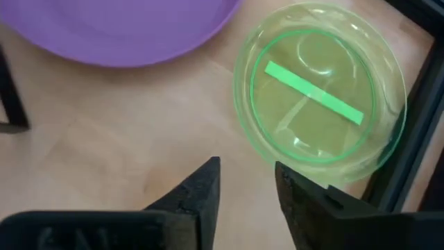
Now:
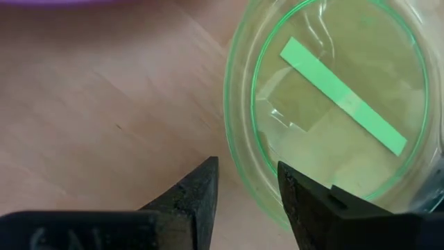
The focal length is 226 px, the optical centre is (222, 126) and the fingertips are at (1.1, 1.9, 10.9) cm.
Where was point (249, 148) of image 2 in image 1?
[254, 126]
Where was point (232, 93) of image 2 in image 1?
[239, 97]
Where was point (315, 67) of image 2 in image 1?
[288, 75]
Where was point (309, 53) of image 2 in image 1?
[282, 68]
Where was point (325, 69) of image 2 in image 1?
[295, 74]
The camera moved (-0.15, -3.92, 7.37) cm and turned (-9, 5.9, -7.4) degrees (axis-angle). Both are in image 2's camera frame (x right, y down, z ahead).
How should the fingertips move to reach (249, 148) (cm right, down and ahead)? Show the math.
In image 1: (254, 126)
Lens distortion: small
With the camera's turn undone = (254, 126) rotated by (9, -5.9, 7.4) degrees = (233, 93)
Disparity in y = 93 - 148 = -55 px
Pixels from centre = 93 - 126 = -33 px
Depth = (focal length · move down - pixels from centre · move ahead) / disparity = (226 · (-3.92) - (-33) · 7.37) / (-55) = (-885.92 - (-243.21)) / (-55) = -642.71 / (-55) = 11.7 cm
Right of the camera = (x - centre x) · depth / focal length = (249 - 222) · 11.7 / 226 = 1.4 cm
Down from the camera = (y - centre y) · depth / focal length = (148 - 126) · 11.7 / 226 = 1.1 cm
Offset = (right, down, depth) - fingertips = (1.4, 1.1, 11.7) - (1.1, 1.9, 10.9) = (0.3, -0.8, 0.8) cm
Between the fingers? maybe
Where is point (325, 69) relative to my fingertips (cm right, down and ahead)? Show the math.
In image 1: (295, 74)
Lens distortion: small
With the camera's turn undone = (295, 74) rotated by (9, -5.9, 7.4) degrees = (281, 46)
Disparity in x = 281 - 325 = -44 px
Pixels from centre = 281 - 222 = 59 px
Depth = (focal length · move right - pixels from centre · move ahead) / disparity = (226 · (-0.15) - 59 · 7.37) / (-44) = (-33.9 - 434.83) / (-44) = -468.73 / (-44) = 10.7 cm
Right of the camera = (x - centre x) · depth / focal length = (325 - 222) · 10.7 / 226 = 4.9 cm
Down from the camera = (y - centre y) · depth / focal length = (69 - 126) · 10.7 / 226 = -2.7 cm
Offset = (right, down, depth) - fingertips = (4.9, -2.7, 10.7) - (1.1, 1.9, 10.9) = (3.8, -4.6, -0.2) cm
Between the fingers? no
